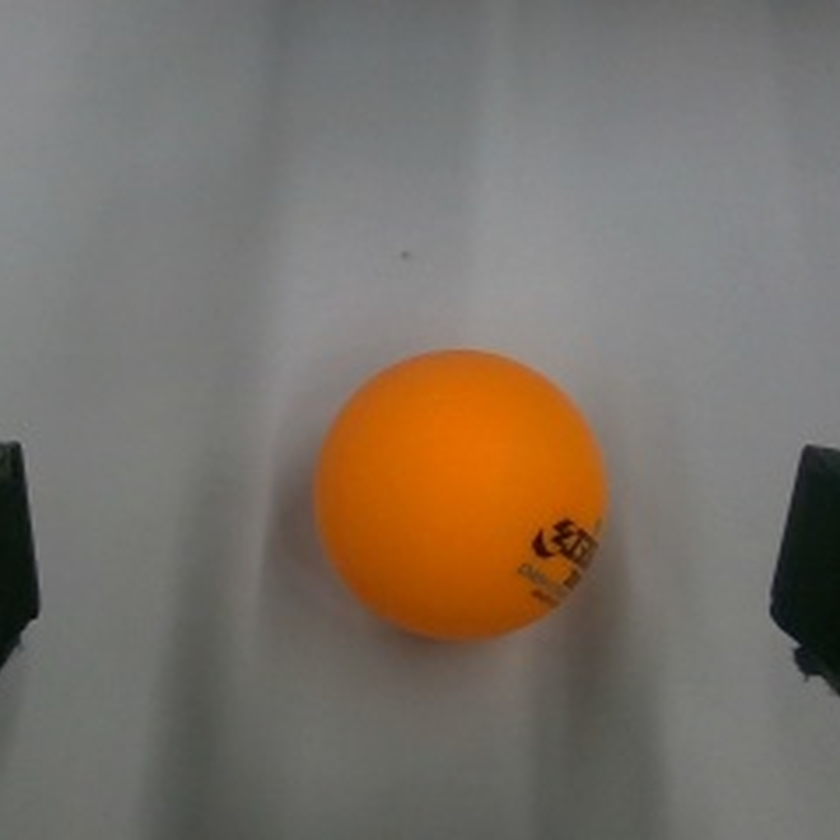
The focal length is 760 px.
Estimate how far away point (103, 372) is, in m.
0.139
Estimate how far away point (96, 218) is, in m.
0.149
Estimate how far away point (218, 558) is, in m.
0.128
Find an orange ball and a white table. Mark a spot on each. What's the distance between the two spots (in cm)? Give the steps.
Orange ball: pixel (460, 491), depth ~ 9.3 cm
White table: pixel (120, 211), depth ~ 14.9 cm
Gap across the image ~ 7.6 cm
Depth gap = 14.9 - 9.3 = 5.6 cm
Distance = sqrt(gap across the image**2 + depth gap**2) = sqrt(7.6**2 + 5.6**2) = 9.4 cm
